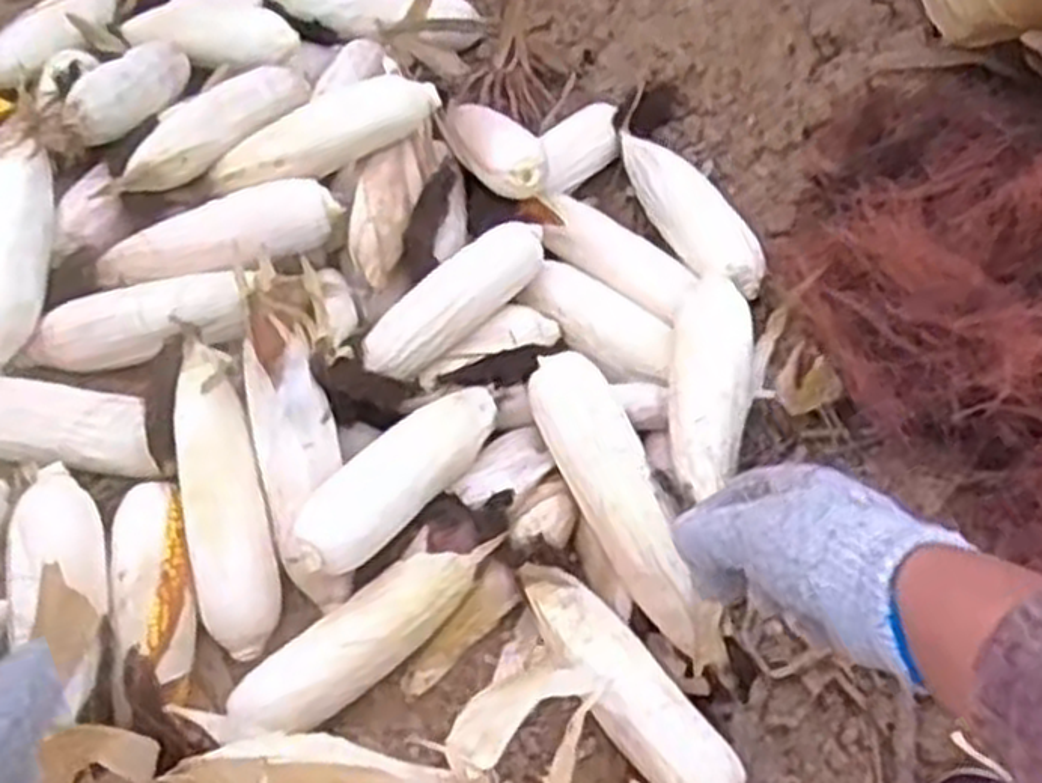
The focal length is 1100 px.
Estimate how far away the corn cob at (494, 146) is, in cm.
95.7
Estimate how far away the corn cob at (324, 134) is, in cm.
92.6
